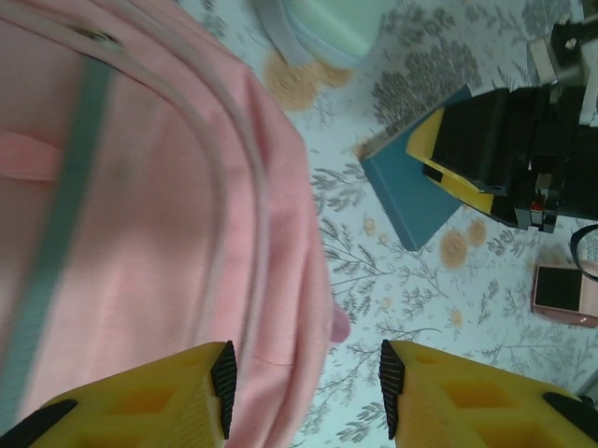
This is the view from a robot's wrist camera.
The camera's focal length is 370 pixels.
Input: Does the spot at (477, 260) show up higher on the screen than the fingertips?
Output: yes
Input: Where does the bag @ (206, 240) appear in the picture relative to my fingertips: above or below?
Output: above
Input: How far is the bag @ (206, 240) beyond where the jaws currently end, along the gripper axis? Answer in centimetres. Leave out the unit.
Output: 6.1
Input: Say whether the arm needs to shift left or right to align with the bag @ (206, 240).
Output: left
